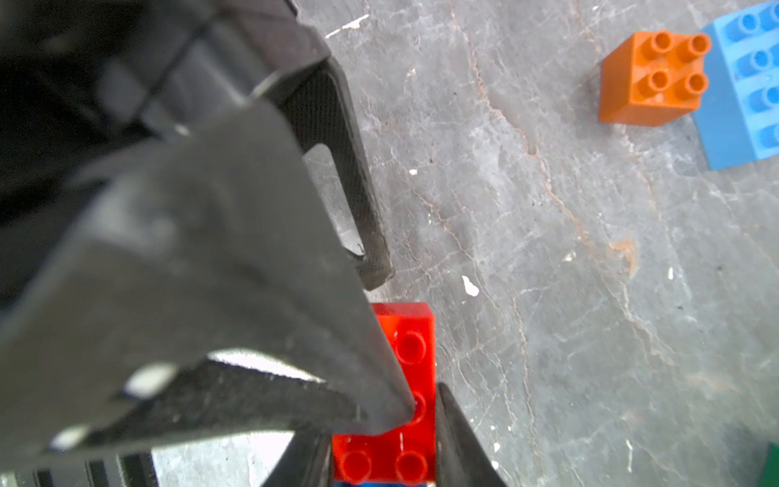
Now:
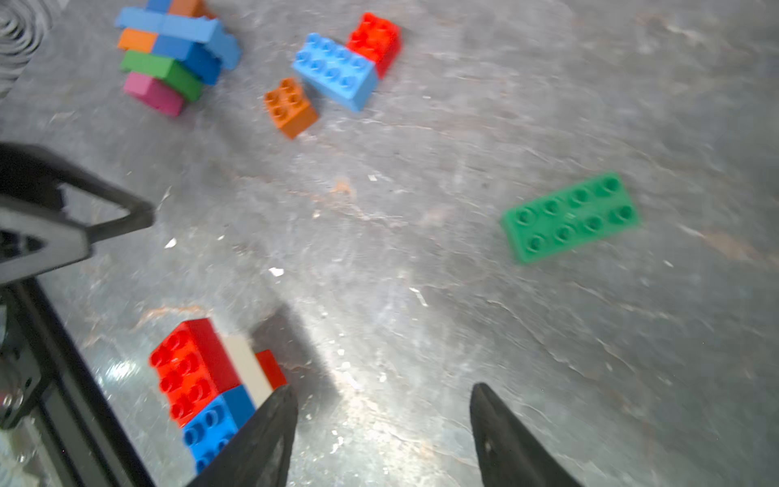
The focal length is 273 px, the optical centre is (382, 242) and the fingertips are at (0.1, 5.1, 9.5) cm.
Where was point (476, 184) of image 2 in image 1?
[776, 386]
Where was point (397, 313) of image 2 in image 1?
[593, 454]
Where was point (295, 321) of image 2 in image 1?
[459, 368]
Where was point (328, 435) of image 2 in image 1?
out of view
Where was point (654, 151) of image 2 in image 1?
out of view
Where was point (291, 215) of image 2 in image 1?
[533, 228]
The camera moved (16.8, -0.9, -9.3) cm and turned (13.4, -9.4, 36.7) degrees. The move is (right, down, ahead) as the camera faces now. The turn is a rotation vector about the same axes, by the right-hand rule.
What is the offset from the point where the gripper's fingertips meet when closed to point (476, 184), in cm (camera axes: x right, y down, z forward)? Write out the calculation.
Same point in image 1: (776, 386)
Lens distortion: small
Corrected for the turn = (776, 386) rotated by (-13.4, 9.4, -36.7) degrees = (1025, 125)
Parallax in x = 1025 - 476 = 549 px
Pixels from centre = 1025 - 382 = 643 px
Depth = (focal length * move right - pixels from centre * move ahead) / parallax = (273 * 16.8 - 643 * (-9.3)) / 549 = (4586.4 - (-5979.9)) / 549 = 10566.3 / 549 = 19.2 cm
Right of the camera: about 6.7 cm
Down from the camera: about -3.8 cm
From the fingertips = (right, down, depth) - fingertips = (6.7, -3.8, 19.2) - (0.1, 5.1, 9.5) = (6.6, -8.9, 9.7) cm
Between the fingers? no
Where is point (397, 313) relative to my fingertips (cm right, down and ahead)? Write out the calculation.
Same point in image 1: (593, 454)
Lens distortion: small
Corrected for the turn = (593, 454) rotated by (-13.4, 9.4, -36.7) degrees = (885, 359)
Parallax in x = 885 - 397 = 488 px
Pixels from centre = 885 - 382 = 503 px
Depth = (focal length * move right - pixels from centre * move ahead) / parallax = (273 * 16.8 - 503 * (-9.3)) / 488 = (4586.4 - (-4677.9)) / 488 = 9264.3 / 488 = 19.0 cm
Right of the camera: about 1.1 cm
Down from the camera: about 4.6 cm
From the fingertips = (right, down, depth) - fingertips = (1.1, 4.6, 19.0) - (0.1, 5.1, 9.5) = (1.0, -0.5, 9.5) cm
Between the fingers? no
